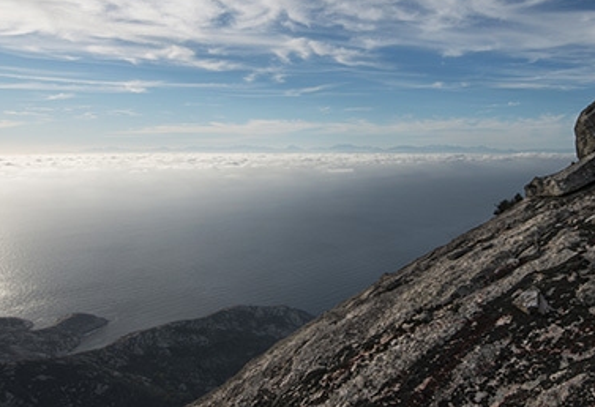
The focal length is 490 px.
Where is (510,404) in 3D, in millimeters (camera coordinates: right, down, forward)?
(4736, 4371, 11013)

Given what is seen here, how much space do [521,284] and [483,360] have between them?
129 inches

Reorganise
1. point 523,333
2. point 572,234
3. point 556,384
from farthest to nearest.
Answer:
point 572,234 → point 523,333 → point 556,384

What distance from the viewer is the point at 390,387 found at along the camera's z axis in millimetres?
13517

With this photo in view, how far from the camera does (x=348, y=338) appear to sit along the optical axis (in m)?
17.6

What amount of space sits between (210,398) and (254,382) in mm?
3537

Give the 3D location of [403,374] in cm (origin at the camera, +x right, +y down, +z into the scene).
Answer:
(293, 458, 1366)

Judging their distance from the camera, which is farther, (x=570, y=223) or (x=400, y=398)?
(x=570, y=223)

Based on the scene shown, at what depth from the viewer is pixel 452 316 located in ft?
49.0

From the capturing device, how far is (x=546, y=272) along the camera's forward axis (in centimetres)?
1464

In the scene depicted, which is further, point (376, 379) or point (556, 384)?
point (376, 379)

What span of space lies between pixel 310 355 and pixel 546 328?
26.8 feet

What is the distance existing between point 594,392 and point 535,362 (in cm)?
168

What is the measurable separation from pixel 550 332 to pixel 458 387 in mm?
2750

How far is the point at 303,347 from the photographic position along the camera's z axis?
18670 millimetres

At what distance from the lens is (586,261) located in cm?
1421

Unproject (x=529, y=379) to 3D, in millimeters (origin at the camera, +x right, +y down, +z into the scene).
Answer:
(5364, 3976, 11394)

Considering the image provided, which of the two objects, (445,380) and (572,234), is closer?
(445,380)

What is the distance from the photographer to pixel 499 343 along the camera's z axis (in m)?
12.9

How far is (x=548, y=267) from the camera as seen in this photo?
48.6ft

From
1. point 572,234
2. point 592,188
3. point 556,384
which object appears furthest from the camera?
point 592,188

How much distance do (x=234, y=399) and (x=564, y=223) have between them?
1342 cm

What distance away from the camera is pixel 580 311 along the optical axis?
1254cm
